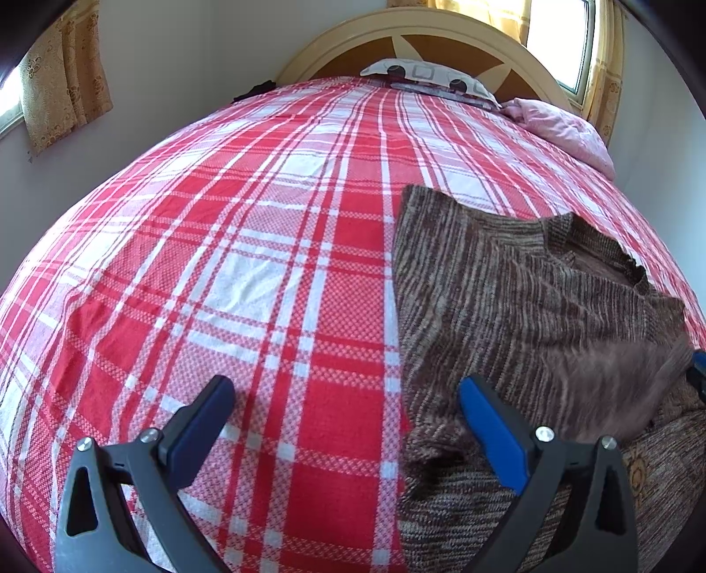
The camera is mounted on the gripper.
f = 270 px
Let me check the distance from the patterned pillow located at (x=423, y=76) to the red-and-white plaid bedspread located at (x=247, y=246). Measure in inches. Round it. 47in
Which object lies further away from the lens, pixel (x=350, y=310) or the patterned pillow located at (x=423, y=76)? the patterned pillow located at (x=423, y=76)
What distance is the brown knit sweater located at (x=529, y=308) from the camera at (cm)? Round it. 13cm
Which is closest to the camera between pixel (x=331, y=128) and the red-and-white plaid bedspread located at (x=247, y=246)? the red-and-white plaid bedspread located at (x=247, y=246)
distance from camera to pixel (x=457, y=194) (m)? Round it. 0.23m
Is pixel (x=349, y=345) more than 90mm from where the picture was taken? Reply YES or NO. YES
